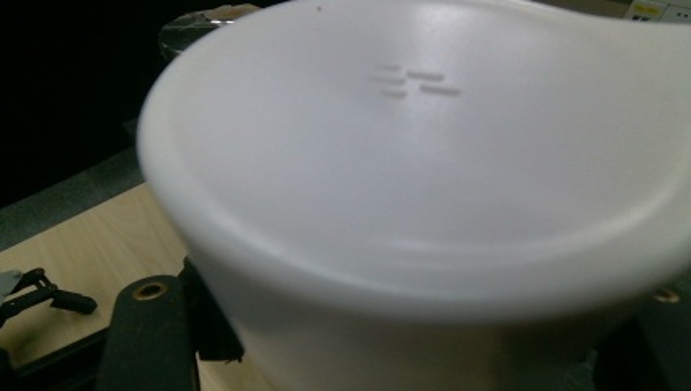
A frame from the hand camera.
* **camera range to the spot at pixel (116, 153):** 132.4 cm
* **the spot at pixel (139, 276) camera depth:** 41.7 cm
* **the spot at pixel (96, 124) camera depth:** 122.3 cm
* **the spot at pixel (116, 65) distance to camera:** 116.7 cm
* **range to the spot at pixel (90, 303):** 38.1 cm
